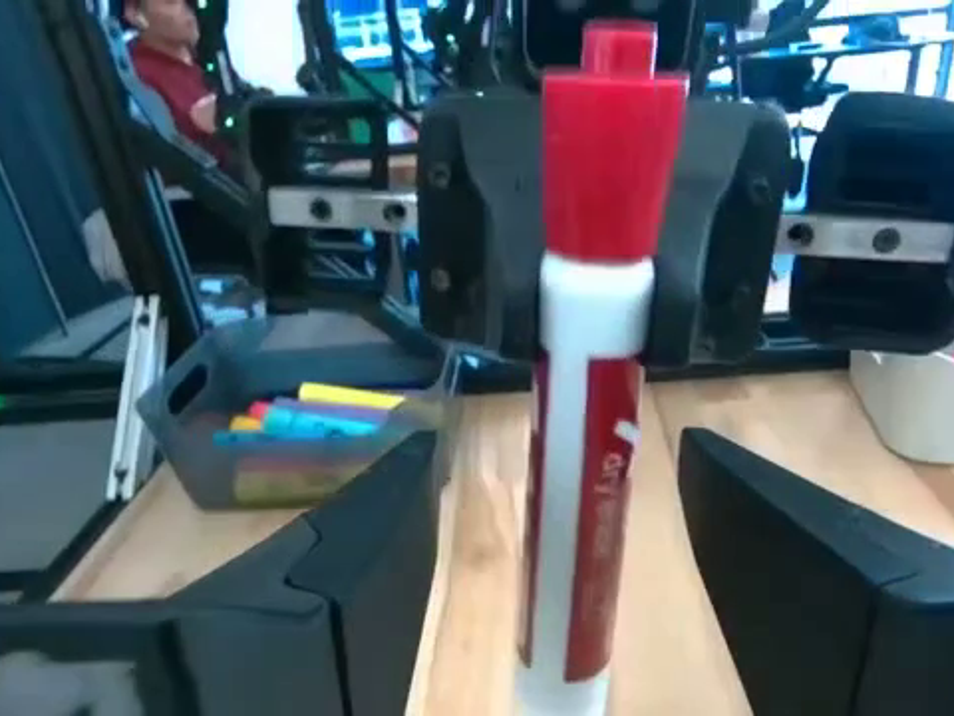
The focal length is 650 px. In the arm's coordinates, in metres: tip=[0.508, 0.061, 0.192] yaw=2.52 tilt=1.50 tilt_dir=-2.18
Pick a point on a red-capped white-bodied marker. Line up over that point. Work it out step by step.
Red-capped white-bodied marker: at (609, 102)
Spot straight below the gripper: (573, 462)
Offset right in the image ~ 0.010 m
Offset up in the image ~ -0.002 m
Image right, in the arm's axes = (cos(yaw), sin(yaw)) = (cos(2.52), sin(2.52)) = (-0.813, 0.582)
Image up, in the arm's axes = (-sin(yaw), cos(yaw)) = (-0.582, -0.813)
Move = offset right * image right + offset up * image up = 0.010 * (-0.813, 0.582) + (-0.002) * (-0.582, -0.813) = (-0.007, 0.007) m
Target = tip + move = (0.508, 0.061) + (-0.007, 0.007) = (0.501, 0.068) m
Distance to move = sqrt((-0.007)**2 + 0.007**2) = 0.010 m
Lined up already (within 0.02 m)? 0.010 < 0.02, so yes
